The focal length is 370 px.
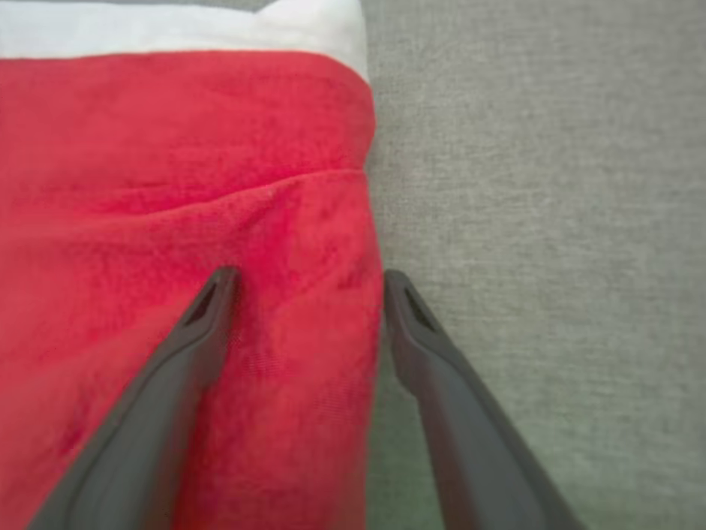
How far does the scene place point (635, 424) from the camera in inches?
3.75

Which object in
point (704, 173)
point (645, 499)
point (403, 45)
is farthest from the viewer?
point (403, 45)

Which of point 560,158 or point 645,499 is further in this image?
point 560,158

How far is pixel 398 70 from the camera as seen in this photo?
0.143 metres

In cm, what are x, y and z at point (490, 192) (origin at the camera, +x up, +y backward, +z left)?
(2.3, -11.9, -4.2)

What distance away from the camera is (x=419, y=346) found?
0.082 m

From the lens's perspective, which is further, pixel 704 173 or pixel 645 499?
pixel 704 173

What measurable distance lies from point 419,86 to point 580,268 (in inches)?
3.25

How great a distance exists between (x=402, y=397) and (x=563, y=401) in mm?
40

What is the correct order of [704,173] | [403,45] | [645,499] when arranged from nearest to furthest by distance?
[645,499]
[704,173]
[403,45]

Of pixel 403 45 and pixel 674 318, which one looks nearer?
pixel 674 318

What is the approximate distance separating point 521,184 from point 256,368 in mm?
95

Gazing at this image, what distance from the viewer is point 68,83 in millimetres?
106

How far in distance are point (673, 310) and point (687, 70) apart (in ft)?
0.269

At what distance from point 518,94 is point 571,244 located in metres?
0.056

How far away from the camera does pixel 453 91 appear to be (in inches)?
5.32

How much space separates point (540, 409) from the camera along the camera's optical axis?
0.099m

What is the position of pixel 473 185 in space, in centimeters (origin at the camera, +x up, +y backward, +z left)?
(2.5, -12.1, -3.8)

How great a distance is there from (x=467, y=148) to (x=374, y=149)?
0.101ft

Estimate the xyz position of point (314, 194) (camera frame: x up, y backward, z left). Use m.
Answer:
(0.019, -0.098, 0.010)

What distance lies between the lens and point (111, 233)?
0.102m

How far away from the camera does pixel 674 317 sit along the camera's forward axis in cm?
10.1

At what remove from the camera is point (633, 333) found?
10.1 centimetres
